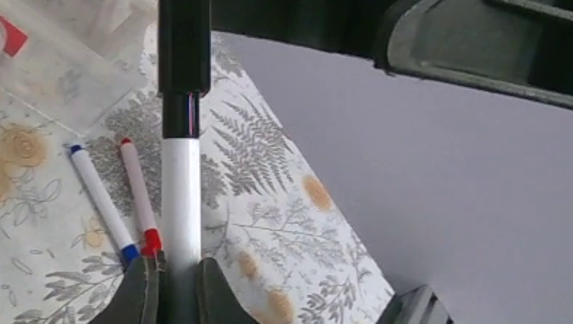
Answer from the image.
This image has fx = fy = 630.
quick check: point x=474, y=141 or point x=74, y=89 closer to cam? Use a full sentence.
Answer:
In the comparison between point x=474, y=141 and point x=74, y=89, the closer to the camera is point x=74, y=89.
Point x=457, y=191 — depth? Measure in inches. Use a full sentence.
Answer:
The estimated depth of point x=457, y=191 from the camera is 26.8 inches.
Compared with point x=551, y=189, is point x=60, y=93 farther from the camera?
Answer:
Nope.
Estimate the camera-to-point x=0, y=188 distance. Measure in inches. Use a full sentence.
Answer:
Relative to the camera, point x=0, y=188 sits at a depth of 12.4 inches.
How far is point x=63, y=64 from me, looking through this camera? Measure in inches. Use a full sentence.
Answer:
The range from the camera to point x=63, y=64 is 16.3 inches.
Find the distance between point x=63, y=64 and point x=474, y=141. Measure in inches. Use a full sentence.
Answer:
Point x=63, y=64 and point x=474, y=141 are 16.7 inches apart.
